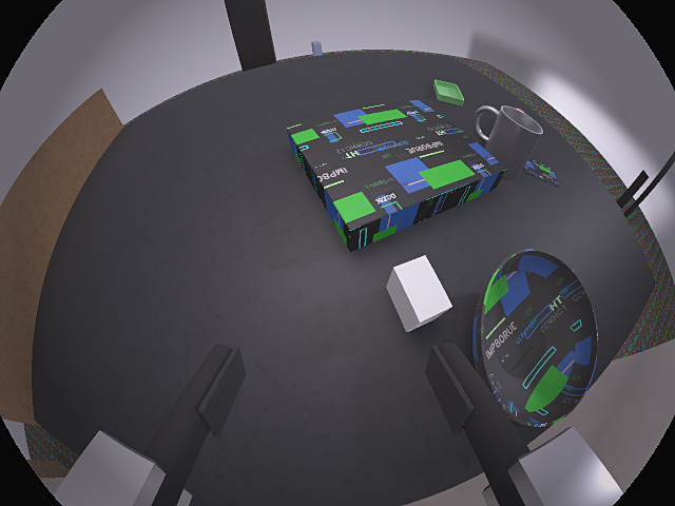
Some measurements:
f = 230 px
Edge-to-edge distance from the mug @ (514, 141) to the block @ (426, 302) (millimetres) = 225
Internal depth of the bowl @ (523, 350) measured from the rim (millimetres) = 45
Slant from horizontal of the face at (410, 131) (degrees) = 0
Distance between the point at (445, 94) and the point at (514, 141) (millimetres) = 282
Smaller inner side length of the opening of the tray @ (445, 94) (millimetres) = 54
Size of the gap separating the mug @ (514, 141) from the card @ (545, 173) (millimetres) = 14
